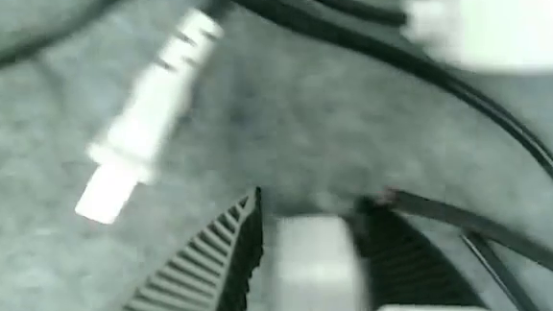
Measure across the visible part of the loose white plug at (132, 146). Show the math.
Actual size: about 5.9 cm
Edge pixels: (84, 216), (219, 24)
Size in the image = sqrt((219 - 84)^2 + (216 - 24)^2) = 235 px
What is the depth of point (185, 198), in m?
0.11
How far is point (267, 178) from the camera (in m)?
0.11
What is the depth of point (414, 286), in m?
0.08
